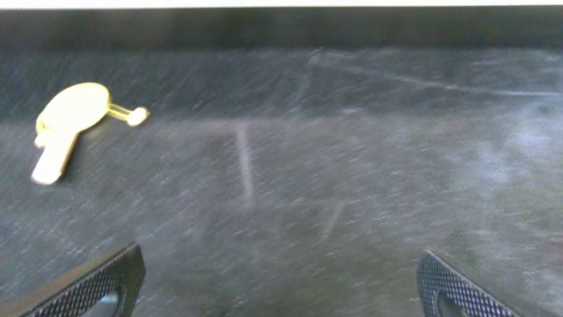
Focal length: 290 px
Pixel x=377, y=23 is 1.7 centimeters above the table.
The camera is 21.2 centimeters above the table.
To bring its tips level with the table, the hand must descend 11.2 centimeters.
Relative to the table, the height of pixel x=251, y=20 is 1.7 centimeters.
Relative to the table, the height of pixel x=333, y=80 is 0.0 centimeters.
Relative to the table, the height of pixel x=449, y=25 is 2.0 centimeters.
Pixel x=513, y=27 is 1.8 centimeters above the table.
